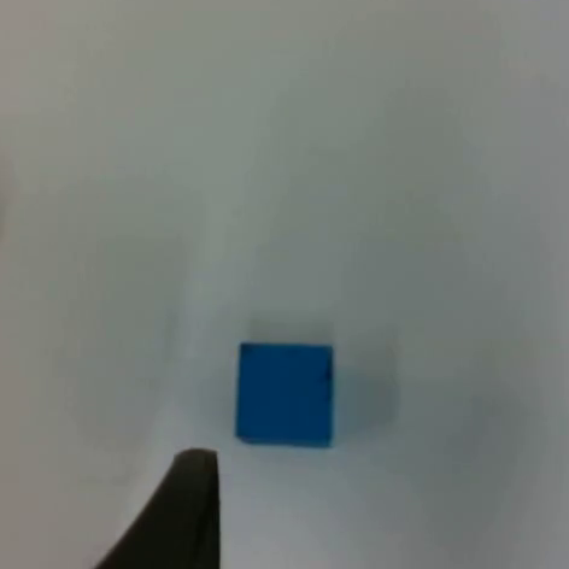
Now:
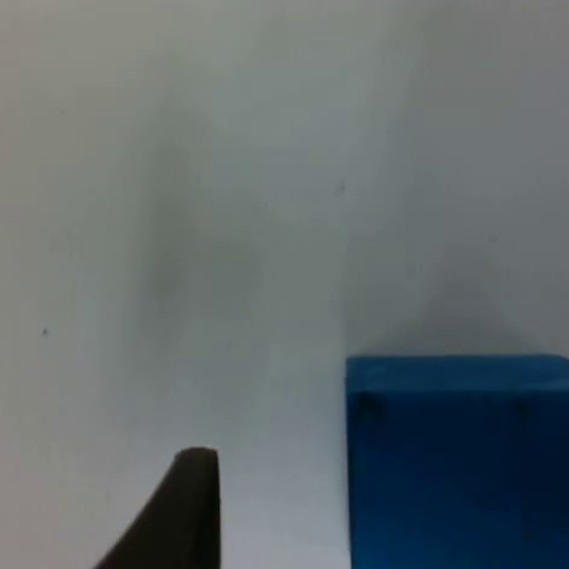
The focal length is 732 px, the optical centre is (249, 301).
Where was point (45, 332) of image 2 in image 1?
[123, 346]
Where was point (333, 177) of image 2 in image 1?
[250, 293]
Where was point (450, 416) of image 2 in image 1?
[273, 354]
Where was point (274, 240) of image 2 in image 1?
[224, 315]
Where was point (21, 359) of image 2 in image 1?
[111, 357]
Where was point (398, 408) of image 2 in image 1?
[257, 351]
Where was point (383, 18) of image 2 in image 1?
[275, 237]
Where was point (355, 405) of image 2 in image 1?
[243, 349]
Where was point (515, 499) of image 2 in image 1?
[292, 381]
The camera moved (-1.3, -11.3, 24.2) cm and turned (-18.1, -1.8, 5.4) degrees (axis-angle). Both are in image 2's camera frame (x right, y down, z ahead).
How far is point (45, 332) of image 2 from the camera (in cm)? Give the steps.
Same point in image 1: (123, 346)
Lens distortion: small
Corrected for the turn = (123, 346) rotated by (18.1, 1.8, -5.4) degrees = (137, 122)
Disparity in y = 122 − 332 = -210 px
Pixels from centre = 122 − 301 = -179 px
Depth = (focal length × move down − pixels from centre × move ahead) ÷ disparity = (732 × (-11.3) − (-179) × 24.2) ÷ (-210) = (-8271.6 − (-4331.8)) ÷ (-210) = -3939.8 ÷ (-210) = 18.8 cm
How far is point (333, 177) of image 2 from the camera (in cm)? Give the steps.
Same point in image 1: (250, 293)
Lens distortion: small
Corrected for the turn = (250, 293) rotated by (18.1, 1.8, -5.4) degrees = (262, 52)
Disparity in y = 52 − 177 = -125 px
Pixels from centre = 52 − 301 = -249 px
Depth = (focal length × move down − pixels from centre × move ahead) ÷ disparity = (732 × (-11.3) − (-249) × 24.2) ÷ (-125) = (-8271.6 − (-6025.8)) ÷ (-125) = -2245.8 ÷ (-125) = 18.0 cm
